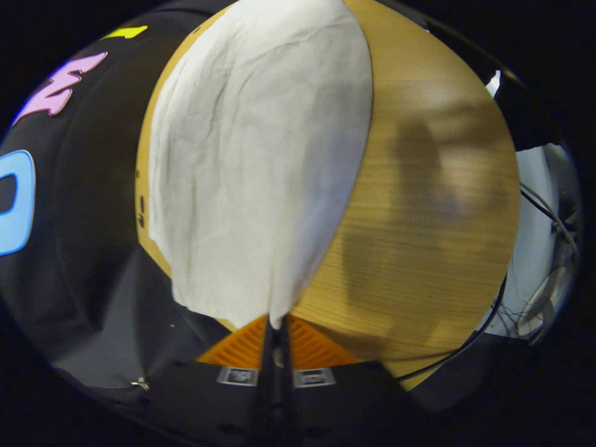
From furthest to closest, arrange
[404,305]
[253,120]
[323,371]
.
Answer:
[253,120] > [404,305] > [323,371]

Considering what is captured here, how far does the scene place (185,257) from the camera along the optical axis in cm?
20.5

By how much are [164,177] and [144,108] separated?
494 mm

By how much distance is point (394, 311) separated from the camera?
0.088 metres

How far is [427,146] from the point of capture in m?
0.068

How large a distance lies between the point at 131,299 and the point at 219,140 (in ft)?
1.996

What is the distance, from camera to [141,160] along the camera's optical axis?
407 mm

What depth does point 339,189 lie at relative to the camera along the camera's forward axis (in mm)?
99

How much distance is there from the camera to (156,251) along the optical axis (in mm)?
368

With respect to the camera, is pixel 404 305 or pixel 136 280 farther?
pixel 136 280

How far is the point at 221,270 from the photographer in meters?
0.167

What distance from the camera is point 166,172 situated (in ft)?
0.716

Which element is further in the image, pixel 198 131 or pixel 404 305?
pixel 198 131

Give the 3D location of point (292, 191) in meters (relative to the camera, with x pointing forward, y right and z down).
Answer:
(0.111, -0.003, -0.021)

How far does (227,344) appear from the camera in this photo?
0.278 feet

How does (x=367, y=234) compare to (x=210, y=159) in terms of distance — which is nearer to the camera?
(x=367, y=234)

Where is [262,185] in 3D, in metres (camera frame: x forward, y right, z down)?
(0.126, -0.023, -0.028)

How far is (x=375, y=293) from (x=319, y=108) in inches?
4.62

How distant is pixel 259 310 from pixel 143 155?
55.0cm

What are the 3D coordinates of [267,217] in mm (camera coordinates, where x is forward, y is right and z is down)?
(126, -20, -4)

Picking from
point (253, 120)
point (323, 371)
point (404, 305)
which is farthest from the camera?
point (253, 120)

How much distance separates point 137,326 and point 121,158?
583mm

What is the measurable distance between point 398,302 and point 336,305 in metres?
0.038
